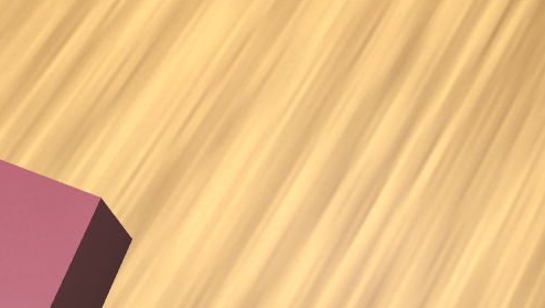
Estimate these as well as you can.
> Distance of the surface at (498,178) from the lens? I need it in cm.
16.2 cm
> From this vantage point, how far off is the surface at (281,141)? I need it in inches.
6.4 in
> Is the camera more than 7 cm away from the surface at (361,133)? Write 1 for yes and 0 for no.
1
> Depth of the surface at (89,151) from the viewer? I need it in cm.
16.2 cm
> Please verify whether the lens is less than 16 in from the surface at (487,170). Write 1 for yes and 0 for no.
1
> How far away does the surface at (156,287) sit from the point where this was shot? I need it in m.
0.153 m
